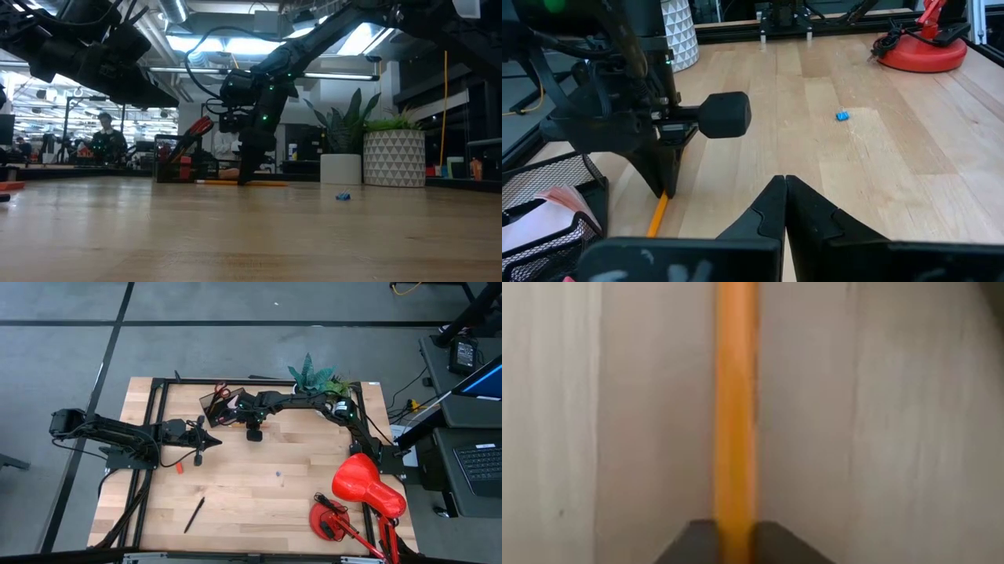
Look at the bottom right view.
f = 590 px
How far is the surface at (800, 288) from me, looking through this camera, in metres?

0.109m.

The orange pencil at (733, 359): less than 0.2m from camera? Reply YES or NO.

YES.

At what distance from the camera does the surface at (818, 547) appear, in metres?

0.109m.

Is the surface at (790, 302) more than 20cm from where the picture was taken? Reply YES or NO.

NO.

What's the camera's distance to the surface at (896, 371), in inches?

4.4in.

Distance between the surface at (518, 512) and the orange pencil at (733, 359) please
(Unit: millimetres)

48mm.

